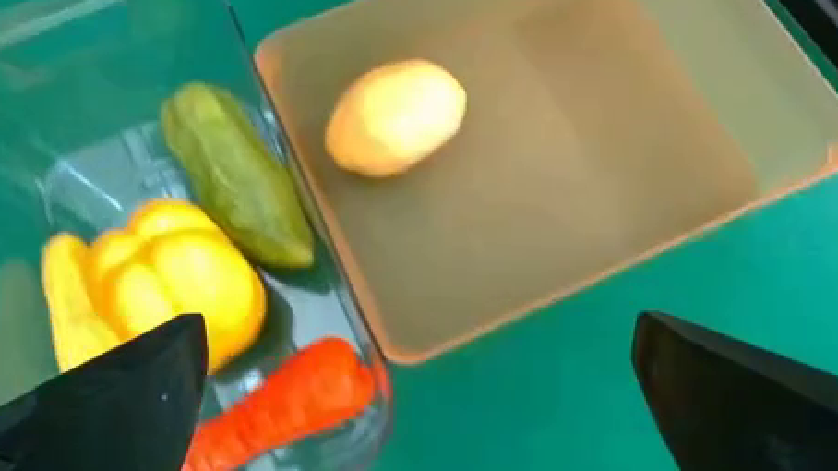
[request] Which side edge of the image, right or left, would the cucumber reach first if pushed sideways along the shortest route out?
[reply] left
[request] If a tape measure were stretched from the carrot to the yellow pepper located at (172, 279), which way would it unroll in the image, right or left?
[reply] left
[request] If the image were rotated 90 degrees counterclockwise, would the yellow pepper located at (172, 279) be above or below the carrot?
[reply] below
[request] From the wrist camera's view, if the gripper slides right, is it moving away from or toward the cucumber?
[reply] away from
